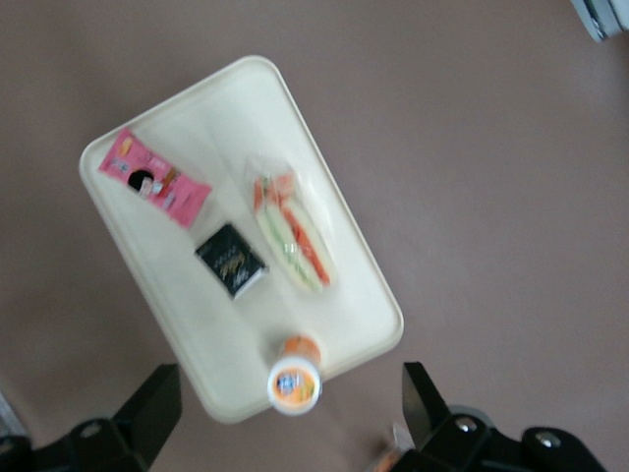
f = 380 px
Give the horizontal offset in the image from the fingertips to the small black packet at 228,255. left: 95 millimeters
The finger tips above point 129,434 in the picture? yes
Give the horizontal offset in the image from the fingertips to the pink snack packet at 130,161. left: 202 millimeters
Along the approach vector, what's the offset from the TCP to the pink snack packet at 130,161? ~280 millimeters
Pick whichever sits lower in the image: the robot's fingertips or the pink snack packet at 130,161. the robot's fingertips
